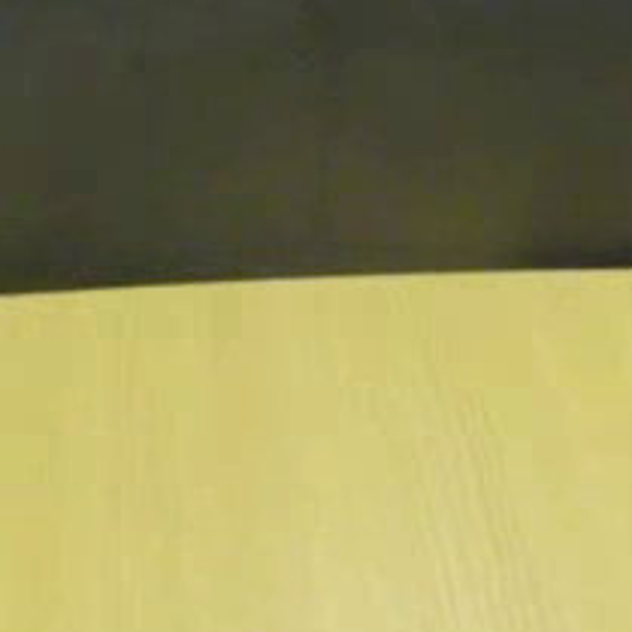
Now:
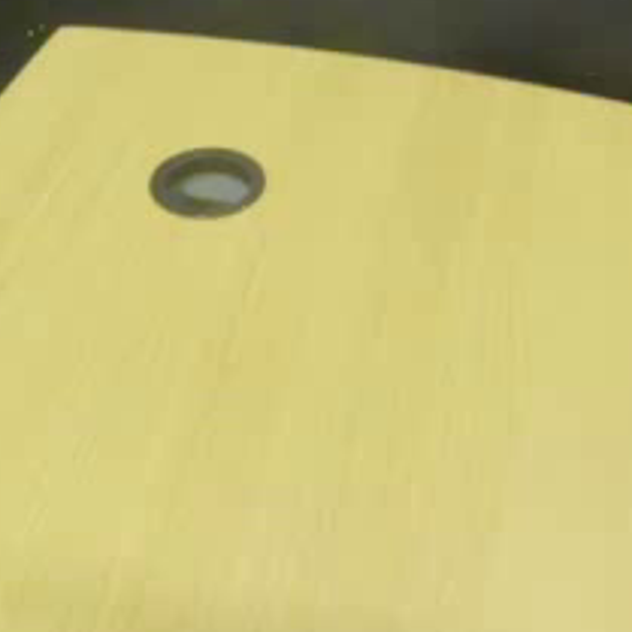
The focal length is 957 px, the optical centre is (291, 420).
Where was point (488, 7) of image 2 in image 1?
out of view
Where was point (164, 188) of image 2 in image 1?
out of view
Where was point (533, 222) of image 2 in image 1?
out of view
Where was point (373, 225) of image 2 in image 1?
out of view
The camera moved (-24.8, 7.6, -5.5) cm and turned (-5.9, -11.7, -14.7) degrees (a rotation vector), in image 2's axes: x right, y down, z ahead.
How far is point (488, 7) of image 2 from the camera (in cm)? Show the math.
Match in image 1: out of view, so can't triangulate
Depth by eye: about 59.9 cm
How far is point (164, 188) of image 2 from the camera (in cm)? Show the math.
Match in image 1: out of view, so can't triangulate
Depth by eye: about 51.4 cm
